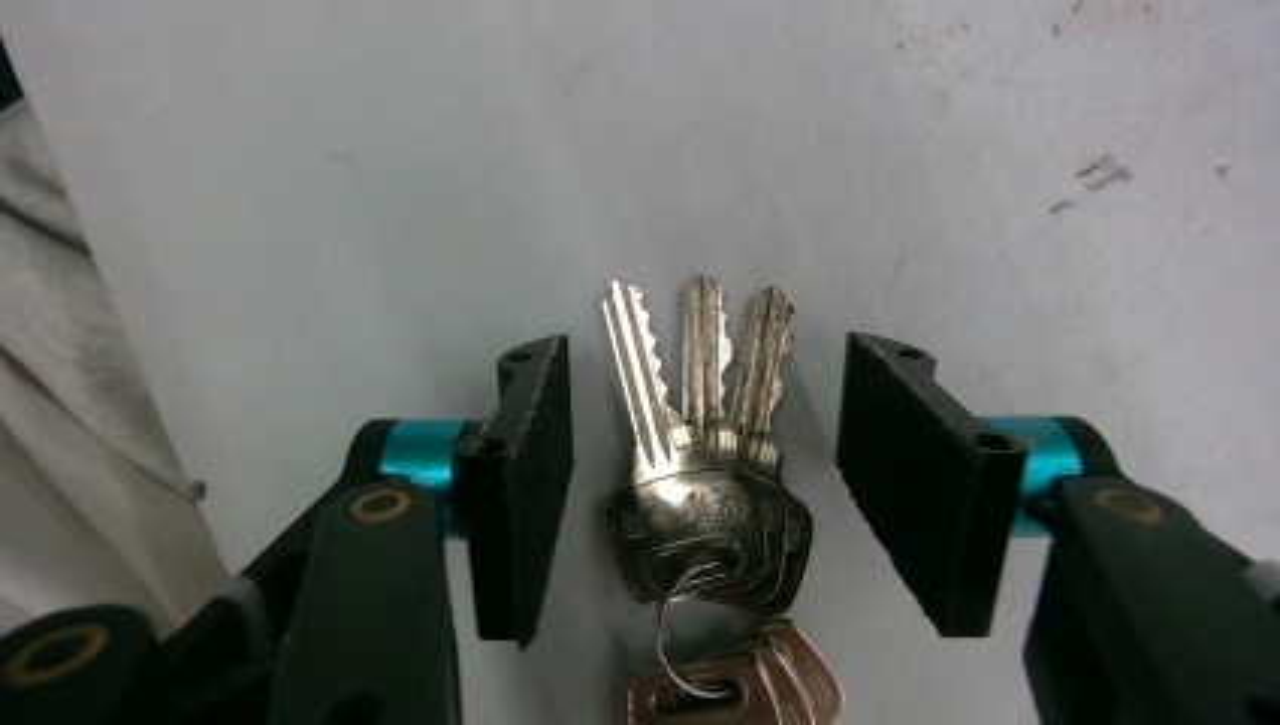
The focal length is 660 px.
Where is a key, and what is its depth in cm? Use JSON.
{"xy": [759, 394], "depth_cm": 10.8}
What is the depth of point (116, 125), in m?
0.113
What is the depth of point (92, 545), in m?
0.156
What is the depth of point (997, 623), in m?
0.109
